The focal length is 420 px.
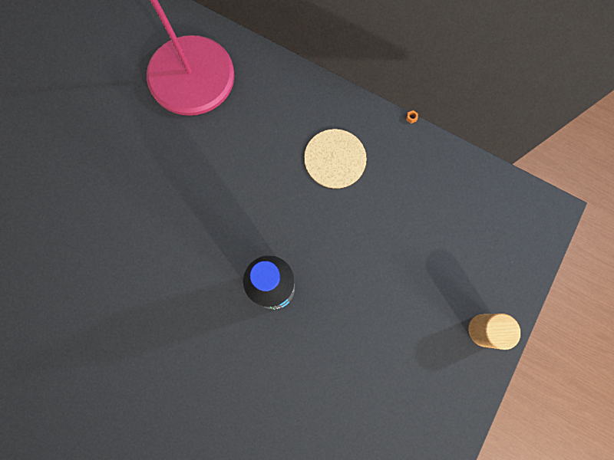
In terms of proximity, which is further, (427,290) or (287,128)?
(287,128)

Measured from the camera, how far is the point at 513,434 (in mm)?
1349

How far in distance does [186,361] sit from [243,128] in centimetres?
36.0

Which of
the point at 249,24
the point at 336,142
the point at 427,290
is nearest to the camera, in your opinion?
the point at 427,290

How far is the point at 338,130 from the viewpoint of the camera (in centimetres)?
66.5

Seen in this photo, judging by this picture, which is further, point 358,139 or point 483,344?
point 358,139

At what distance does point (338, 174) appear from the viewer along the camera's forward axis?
2.130 feet

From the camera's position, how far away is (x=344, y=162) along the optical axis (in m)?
0.654

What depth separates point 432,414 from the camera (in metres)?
0.582

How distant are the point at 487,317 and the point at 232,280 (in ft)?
1.175

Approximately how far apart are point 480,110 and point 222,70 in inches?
27.13

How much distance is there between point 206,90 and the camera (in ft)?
2.163

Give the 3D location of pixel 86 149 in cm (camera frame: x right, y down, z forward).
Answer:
(-34.2, -12.4, 65.3)

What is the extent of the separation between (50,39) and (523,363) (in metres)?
1.537

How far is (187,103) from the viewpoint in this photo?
0.654 metres

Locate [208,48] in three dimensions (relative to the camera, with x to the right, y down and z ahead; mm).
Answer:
(-158, -291, 675)

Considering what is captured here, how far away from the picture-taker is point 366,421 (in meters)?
0.579
